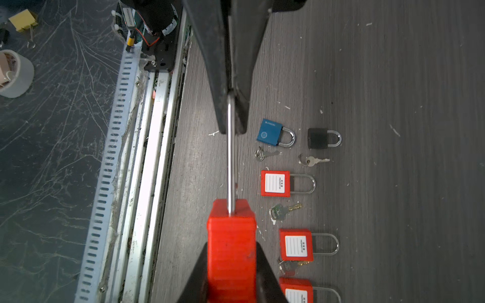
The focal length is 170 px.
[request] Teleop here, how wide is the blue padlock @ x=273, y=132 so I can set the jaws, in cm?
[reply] 3.7 cm
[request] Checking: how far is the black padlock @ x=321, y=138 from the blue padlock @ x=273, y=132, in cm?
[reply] 8.0 cm
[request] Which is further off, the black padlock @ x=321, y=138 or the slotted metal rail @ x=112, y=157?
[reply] the slotted metal rail
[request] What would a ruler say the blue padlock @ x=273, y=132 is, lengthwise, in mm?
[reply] 63 mm
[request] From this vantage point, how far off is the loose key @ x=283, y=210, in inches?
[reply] 11.0 in
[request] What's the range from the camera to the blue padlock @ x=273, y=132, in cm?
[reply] 28.8 cm
